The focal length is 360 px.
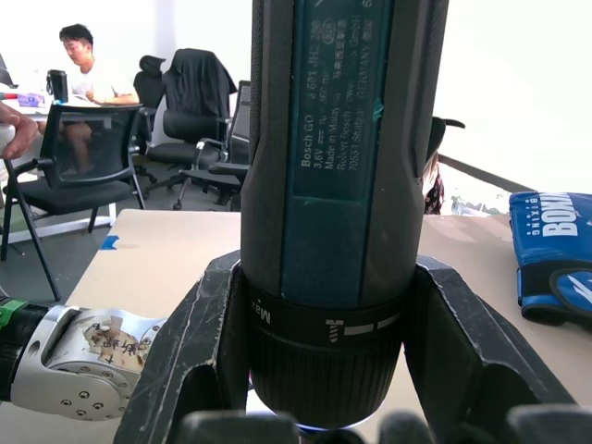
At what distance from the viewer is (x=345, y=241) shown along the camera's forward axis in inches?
2.53

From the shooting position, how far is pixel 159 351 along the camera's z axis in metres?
0.060

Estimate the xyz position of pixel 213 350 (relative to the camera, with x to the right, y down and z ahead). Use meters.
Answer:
(-0.014, 0.021, 0.058)

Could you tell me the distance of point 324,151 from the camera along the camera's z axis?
0.199 ft

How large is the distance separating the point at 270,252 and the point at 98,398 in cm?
19.7

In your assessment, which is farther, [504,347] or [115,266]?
[115,266]

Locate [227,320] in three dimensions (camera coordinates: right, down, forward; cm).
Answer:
(-1.2, 1.8, 6.3)

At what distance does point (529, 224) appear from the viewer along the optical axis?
0.538 metres

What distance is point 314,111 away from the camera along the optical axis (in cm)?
6.0

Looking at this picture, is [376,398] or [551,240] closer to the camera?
[376,398]

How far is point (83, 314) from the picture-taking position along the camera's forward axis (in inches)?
8.97

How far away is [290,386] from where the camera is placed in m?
0.078

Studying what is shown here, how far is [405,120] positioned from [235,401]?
0.183 ft

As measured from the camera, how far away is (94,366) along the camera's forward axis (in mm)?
200

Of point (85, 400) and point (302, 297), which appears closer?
point (302, 297)

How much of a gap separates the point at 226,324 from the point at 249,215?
0.067 feet

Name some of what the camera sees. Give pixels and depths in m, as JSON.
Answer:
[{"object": "electric screwdriver", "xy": [338, 185], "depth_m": 0.062}]
